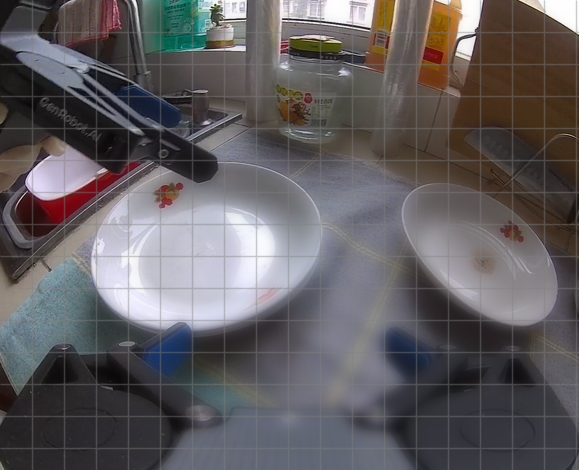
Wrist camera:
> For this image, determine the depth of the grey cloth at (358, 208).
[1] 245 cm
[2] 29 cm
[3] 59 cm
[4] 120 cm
2
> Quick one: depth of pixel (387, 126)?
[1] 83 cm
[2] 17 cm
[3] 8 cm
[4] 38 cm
4
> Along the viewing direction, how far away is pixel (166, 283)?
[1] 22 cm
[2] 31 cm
1
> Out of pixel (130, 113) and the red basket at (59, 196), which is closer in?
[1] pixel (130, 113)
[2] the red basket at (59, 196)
1
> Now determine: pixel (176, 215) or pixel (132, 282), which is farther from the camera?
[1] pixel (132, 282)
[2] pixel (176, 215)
2
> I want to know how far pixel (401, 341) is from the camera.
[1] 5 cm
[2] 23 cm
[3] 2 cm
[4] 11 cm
4
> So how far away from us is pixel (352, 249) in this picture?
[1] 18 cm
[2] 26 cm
2
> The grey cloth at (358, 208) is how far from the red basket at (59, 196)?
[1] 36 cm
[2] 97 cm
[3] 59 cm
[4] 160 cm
1
